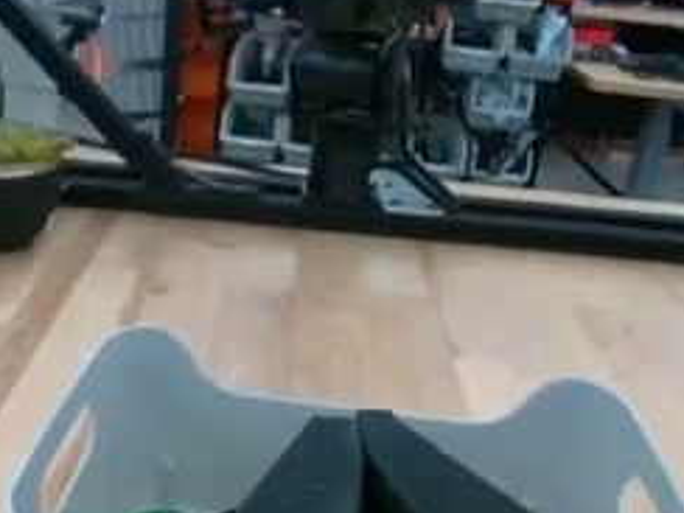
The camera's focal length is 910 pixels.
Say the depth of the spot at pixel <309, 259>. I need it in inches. 25.8in.
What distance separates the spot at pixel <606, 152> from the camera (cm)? 356.6cm.
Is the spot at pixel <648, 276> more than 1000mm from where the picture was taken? No.
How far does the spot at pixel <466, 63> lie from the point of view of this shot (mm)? 2158mm.
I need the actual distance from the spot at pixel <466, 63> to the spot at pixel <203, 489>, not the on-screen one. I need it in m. 1.909m.
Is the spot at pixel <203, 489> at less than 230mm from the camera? No.
